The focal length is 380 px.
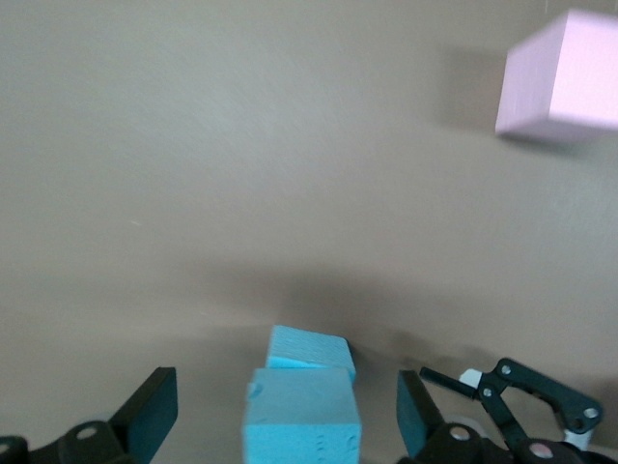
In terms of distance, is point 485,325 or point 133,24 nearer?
point 133,24

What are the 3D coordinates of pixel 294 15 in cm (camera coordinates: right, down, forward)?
(-1.3, -16.2, 27.4)

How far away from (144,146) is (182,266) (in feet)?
0.31

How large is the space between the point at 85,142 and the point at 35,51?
0.232ft

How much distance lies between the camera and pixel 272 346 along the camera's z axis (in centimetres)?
26.1

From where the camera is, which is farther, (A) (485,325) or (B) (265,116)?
(A) (485,325)

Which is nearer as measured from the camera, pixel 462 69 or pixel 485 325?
pixel 462 69

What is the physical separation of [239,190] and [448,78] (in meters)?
0.18

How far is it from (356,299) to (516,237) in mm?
139

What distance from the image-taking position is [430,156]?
292 mm

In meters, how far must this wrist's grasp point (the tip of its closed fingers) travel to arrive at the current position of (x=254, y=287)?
0.14

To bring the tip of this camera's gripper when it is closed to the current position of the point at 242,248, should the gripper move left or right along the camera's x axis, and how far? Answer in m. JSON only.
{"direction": "left", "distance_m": 0.044}

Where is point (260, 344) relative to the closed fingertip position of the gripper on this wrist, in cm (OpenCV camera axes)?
(-3.2, 2.5, 13.8)

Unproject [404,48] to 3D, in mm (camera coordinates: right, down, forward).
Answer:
(70, -142, 281)

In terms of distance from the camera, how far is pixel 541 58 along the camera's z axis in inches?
9.58

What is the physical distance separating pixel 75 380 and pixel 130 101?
0.732ft

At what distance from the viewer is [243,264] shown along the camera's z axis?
0.965 feet

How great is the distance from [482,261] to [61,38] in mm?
361

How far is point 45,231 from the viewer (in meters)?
0.28

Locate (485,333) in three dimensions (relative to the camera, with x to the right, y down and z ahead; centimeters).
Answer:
(14.5, 8.2, 31.1)

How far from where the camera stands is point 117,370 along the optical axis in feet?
0.98

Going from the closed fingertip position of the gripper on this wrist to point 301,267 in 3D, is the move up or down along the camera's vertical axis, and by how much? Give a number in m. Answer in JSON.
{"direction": "up", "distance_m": 0.038}

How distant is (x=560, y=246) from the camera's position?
30.6cm

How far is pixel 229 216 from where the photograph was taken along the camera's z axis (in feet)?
0.95

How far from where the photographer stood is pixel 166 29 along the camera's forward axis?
0.888 ft
